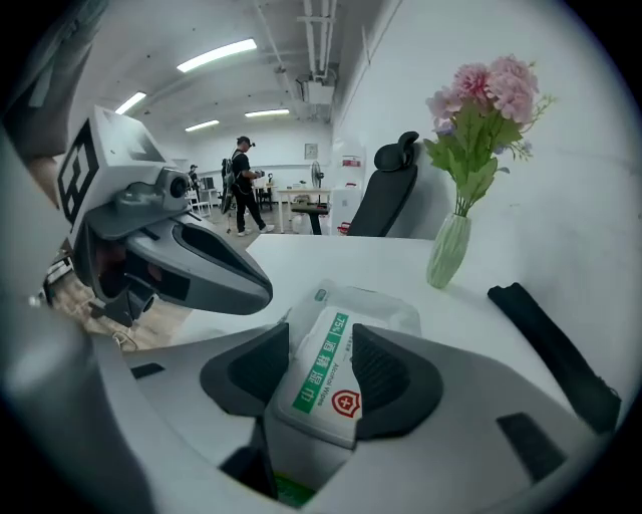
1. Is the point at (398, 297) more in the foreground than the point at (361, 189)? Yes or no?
yes
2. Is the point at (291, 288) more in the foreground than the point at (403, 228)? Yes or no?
yes
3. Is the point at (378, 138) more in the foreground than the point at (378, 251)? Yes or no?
no
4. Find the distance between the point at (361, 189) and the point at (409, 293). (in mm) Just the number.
1370
